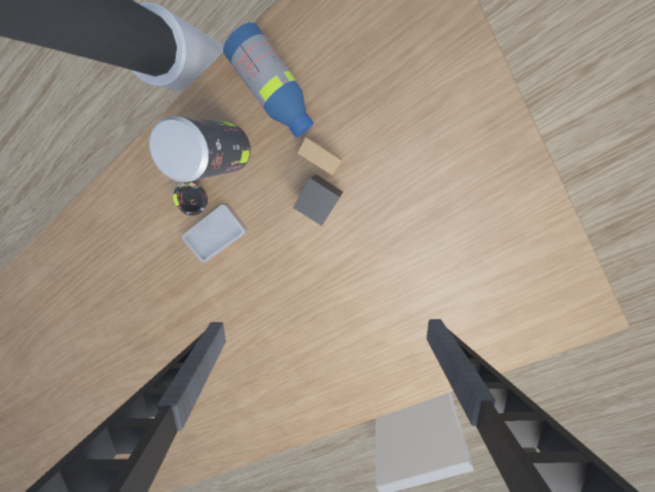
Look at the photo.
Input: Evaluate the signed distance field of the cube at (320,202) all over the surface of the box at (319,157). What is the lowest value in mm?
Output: 14mm.
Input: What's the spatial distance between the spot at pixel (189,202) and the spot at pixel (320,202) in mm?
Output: 217mm.
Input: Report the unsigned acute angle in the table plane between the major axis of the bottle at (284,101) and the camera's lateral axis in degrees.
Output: 53°.
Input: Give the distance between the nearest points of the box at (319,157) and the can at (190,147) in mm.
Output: 70mm.
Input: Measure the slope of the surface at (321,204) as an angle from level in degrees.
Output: 0°.
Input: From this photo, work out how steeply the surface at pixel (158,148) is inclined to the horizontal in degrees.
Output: 0°.
